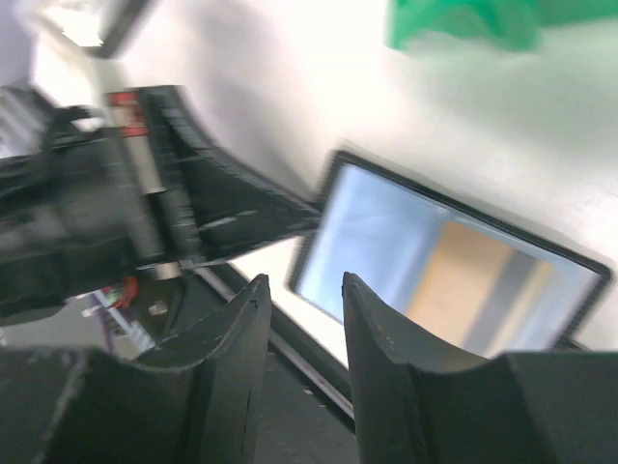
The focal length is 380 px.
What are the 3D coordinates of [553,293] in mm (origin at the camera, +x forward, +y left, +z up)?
(182, -119, -27)

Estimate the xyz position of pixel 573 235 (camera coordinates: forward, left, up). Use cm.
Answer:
(17.8, -12.5, 0.1)

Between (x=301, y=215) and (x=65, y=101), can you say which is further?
(x=65, y=101)

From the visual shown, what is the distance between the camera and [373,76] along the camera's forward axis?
21.9cm

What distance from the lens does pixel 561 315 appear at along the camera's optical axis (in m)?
0.182

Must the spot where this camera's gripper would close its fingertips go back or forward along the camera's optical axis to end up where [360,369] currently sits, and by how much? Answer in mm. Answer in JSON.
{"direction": "back", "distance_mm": 46}

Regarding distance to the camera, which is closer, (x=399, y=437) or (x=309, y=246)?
(x=399, y=437)

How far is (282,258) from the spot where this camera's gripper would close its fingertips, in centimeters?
13.1

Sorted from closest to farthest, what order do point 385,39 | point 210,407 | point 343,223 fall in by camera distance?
point 210,407, point 385,39, point 343,223

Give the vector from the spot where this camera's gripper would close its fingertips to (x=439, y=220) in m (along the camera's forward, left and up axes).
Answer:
(0.057, -0.072, 0.027)

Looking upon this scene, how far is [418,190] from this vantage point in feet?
0.703

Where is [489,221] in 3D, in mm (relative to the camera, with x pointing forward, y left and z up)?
(195, -93, 8)

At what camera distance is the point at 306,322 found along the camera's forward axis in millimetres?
276

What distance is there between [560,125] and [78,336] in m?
0.538

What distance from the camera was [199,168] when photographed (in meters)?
0.205

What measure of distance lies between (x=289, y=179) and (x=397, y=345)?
0.651 ft

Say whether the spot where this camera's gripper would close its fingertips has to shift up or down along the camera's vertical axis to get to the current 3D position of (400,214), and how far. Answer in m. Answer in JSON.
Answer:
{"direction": "up", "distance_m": 0.031}

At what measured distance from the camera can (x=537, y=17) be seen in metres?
0.167

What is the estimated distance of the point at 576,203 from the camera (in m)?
0.175

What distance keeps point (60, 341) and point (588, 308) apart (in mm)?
580

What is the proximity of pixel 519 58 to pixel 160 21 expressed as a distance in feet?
0.914

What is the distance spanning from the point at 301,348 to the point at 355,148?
15.1cm

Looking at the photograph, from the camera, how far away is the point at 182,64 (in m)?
0.305

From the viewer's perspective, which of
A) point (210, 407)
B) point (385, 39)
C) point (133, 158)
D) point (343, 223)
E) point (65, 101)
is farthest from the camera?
point (65, 101)

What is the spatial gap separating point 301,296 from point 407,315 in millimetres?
80

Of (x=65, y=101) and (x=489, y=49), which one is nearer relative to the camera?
(x=489, y=49)

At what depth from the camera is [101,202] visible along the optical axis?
0.192 meters
